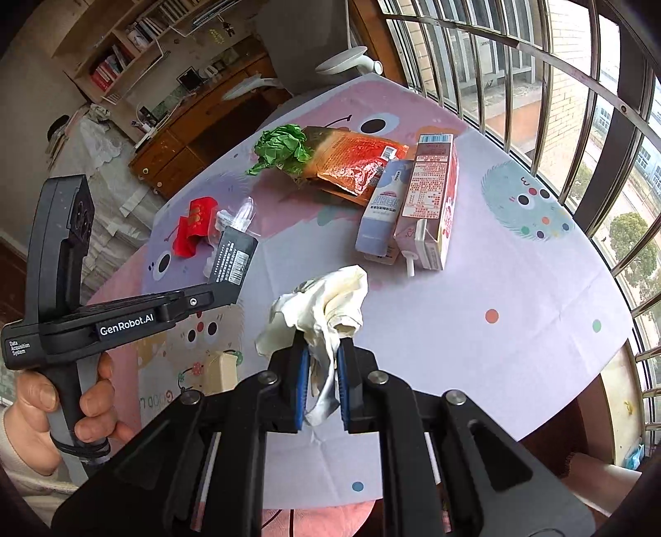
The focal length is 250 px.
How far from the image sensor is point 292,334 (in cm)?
11.0

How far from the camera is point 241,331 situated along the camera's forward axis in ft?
0.94

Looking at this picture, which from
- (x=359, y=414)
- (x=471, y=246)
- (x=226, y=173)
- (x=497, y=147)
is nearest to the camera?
(x=359, y=414)

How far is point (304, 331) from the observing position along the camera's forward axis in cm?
10.6

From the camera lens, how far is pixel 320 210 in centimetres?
32.3

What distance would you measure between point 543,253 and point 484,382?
135mm

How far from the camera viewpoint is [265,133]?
1.032ft

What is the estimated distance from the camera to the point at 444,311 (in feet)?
0.67

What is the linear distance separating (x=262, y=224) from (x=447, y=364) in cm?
29.5

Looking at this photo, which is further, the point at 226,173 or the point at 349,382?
the point at 226,173

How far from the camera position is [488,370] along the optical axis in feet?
0.54

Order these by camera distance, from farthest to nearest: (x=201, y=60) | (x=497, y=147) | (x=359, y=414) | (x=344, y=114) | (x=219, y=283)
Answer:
(x=201, y=60) → (x=344, y=114) → (x=497, y=147) → (x=219, y=283) → (x=359, y=414)

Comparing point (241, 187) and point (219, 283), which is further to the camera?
point (241, 187)

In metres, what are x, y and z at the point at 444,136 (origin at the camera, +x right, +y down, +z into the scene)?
(0.126, -0.130, 0.228)

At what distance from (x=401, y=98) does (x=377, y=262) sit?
33.1cm

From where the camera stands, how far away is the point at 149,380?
32.0 centimetres

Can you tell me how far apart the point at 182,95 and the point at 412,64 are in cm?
142.5

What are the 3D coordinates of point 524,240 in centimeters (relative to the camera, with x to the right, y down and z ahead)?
(19.5, -1.9, 19.6)

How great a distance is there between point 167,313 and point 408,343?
0.19 metres

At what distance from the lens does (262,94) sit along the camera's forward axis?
1075 mm

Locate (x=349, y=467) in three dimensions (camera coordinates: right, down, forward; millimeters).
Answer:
(20, 184, 170)

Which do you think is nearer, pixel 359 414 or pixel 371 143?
pixel 359 414

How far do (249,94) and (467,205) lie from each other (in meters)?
1.25
